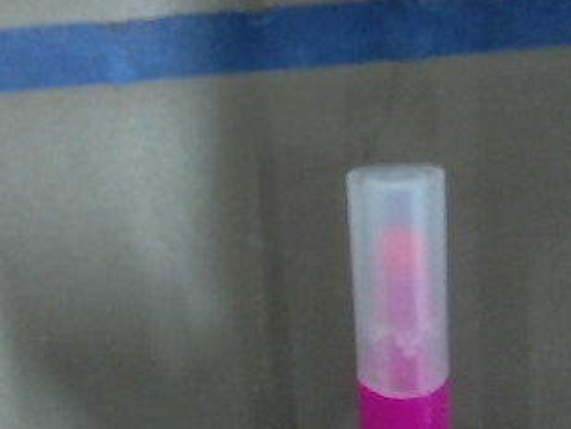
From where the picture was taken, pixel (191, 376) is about 0.155m away.
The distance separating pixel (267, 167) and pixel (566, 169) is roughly 0.051m.
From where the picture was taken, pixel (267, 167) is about 0.146m away.
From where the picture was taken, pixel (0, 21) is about 0.141m away.
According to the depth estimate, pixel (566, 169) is 0.145m from the camera.
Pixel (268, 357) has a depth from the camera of 0.155m.
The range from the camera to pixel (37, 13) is 0.140m.
